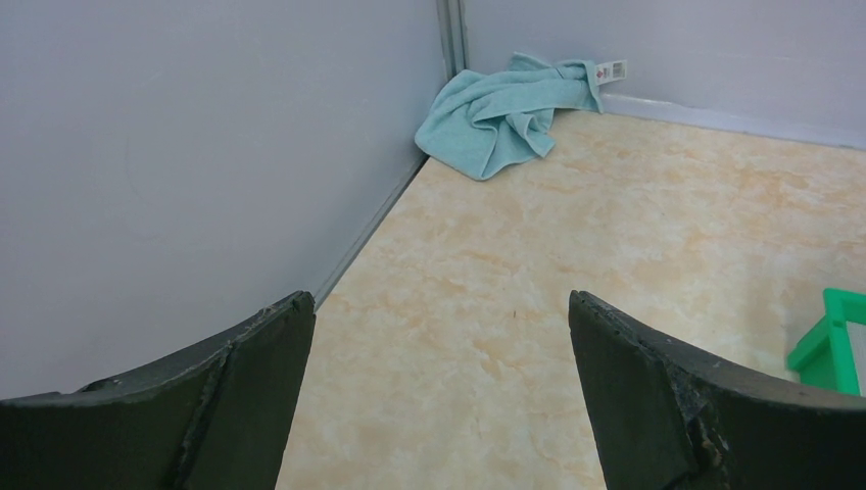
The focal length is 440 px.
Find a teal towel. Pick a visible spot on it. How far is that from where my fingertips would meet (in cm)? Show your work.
Where the fingertips would meet: at (440, 302), depth ≈ 14.9 cm
Teal towel: at (482, 133), depth ≈ 64.5 cm
Forward = object depth - fingertip depth = 64.5 - 14.9 = 49.6 cm
Right of the fingertips ≈ 6.2 cm
Down from the fingertips ≈ -18.3 cm
Distance = √(forward² + right² + down²) = √(49.6² + 6.2² + (-18.3)²) = 53.2 cm
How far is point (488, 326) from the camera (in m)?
0.464
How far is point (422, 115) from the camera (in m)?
0.699
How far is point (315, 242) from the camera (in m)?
0.540
